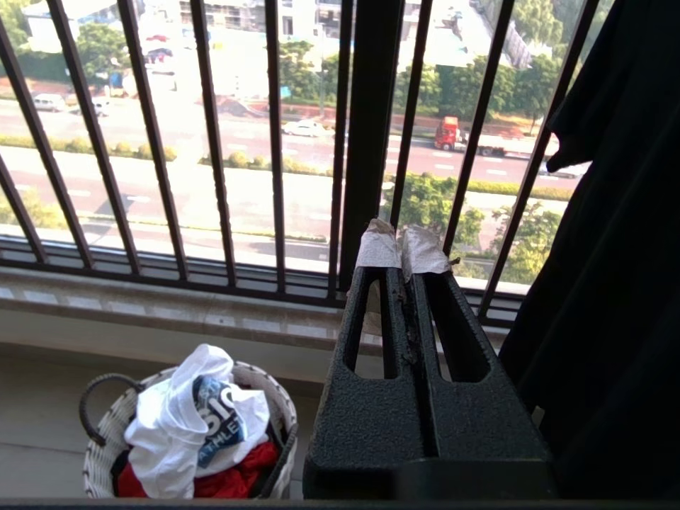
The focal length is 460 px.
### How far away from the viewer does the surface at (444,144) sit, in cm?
89.8 cm

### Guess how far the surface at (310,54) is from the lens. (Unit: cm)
82.5 cm

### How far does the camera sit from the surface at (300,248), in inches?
45.4 in

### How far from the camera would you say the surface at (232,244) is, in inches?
43.6 in

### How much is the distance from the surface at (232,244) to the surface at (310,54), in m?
0.477 m

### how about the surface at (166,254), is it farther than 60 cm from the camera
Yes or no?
Yes

